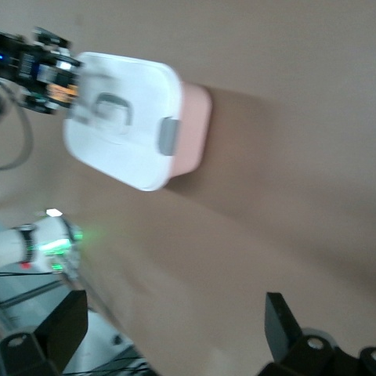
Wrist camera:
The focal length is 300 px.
Nearer to camera: the white box seen at (135, 118), or pixel (132, 269)?
=> The white box seen at (135, 118)
Ranking pixel (37, 16) and pixel (148, 147) by distance from the camera, which comes out farther?
=> Pixel (37, 16)
From this vantage point, how far off is pixel (73, 147)?
=> 73.0 centimeters
Measure the straight-line distance from the white box seen at (135, 118) to pixel (132, 269).
=> 49.9 centimeters
